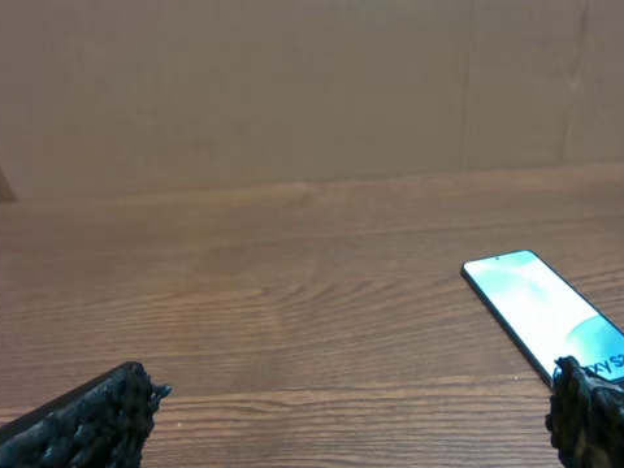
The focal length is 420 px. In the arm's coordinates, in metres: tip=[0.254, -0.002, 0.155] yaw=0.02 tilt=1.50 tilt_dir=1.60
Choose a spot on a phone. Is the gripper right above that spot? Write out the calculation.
Phone: at (555, 325)
Spot straight below the gripper: below the image
Gap right in the image ≈ 0.147 m
Gap up in the image ≈ 0.180 m
Image right, in the arm's axes = (cos(yaw), sin(yaw)) = (cos(0.02), sin(0.02)) = (1.000, 0.020)
Image up, in the arm's axes = (-sin(yaw), cos(yaw)) = (-0.020, 1.000)
Move = gap right · image right + gap up · image up = 0.147 · (1.000, 0.020) + 0.180 · (-0.020, 1.000) = (0.143, 0.183) m
New position = tip + move = (0.254, -0.002) + (0.143, 0.183) = (0.397, 0.181) m
Distance to move = √(0.143² + 0.183²) = 0.232 m
Lined up (within 0.02 m)? 0.232 ≥ 0.02, so no
